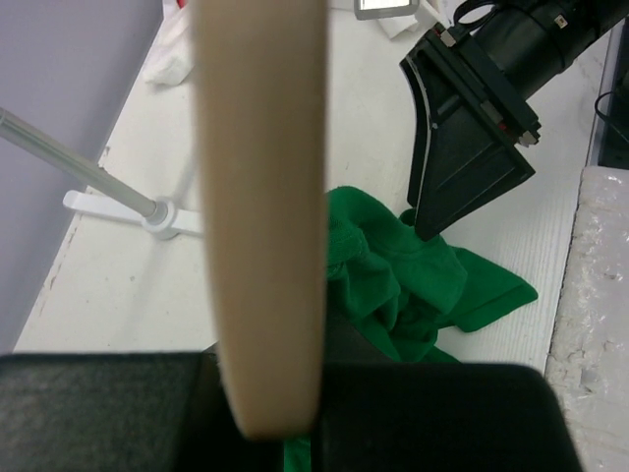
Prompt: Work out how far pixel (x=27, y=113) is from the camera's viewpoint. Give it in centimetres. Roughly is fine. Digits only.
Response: 56

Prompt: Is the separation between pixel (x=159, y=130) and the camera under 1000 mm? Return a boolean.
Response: True

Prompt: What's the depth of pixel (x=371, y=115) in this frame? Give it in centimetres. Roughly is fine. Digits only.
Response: 53

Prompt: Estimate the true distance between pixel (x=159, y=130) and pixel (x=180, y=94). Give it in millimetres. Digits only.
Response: 69

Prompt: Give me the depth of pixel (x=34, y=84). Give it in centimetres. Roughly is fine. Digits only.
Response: 56

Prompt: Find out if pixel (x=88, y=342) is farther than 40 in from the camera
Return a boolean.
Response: False

